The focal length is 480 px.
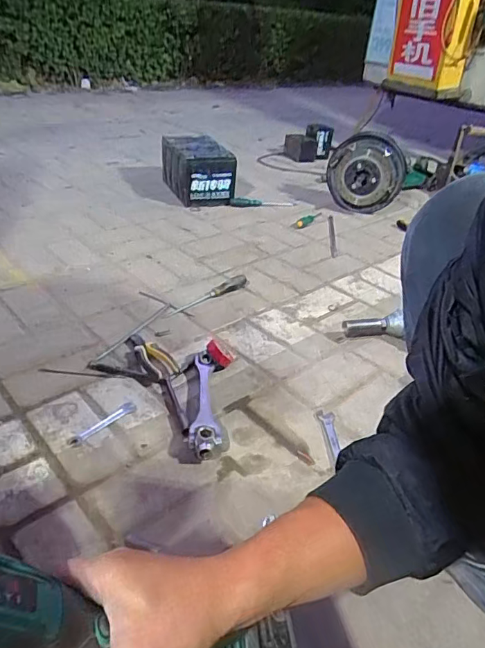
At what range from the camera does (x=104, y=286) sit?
3.593ft

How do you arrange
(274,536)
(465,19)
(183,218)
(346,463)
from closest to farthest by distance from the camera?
(274,536) < (346,463) < (183,218) < (465,19)

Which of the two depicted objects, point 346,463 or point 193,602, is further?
point 346,463

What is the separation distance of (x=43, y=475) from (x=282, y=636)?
0.42 metres

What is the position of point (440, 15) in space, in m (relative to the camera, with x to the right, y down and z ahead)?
(0.779, -1.212, 1.877)

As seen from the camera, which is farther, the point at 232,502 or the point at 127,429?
the point at 127,429

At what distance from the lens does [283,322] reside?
1.03 meters

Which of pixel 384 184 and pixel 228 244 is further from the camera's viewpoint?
pixel 384 184

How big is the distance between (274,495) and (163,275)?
65.7 cm

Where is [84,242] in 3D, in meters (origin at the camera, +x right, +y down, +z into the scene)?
(-0.422, -0.218, 1.277)

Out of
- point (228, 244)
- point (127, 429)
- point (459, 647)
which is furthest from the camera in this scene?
point (228, 244)

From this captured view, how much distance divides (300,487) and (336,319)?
0.47m

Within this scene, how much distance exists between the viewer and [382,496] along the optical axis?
1.129 ft

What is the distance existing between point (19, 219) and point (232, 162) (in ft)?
2.17

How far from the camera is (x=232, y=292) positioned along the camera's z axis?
43.99 inches

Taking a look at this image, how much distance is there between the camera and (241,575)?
0.30m

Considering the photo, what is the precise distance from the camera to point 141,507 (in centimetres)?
62.3

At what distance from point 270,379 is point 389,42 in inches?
86.33

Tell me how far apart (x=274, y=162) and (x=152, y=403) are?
5.384 feet

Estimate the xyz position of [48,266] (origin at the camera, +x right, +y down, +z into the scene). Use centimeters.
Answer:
(-46.4, -13.7, 114.2)

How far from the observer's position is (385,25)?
2316 mm

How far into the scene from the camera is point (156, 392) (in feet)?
2.68

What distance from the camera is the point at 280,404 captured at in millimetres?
822
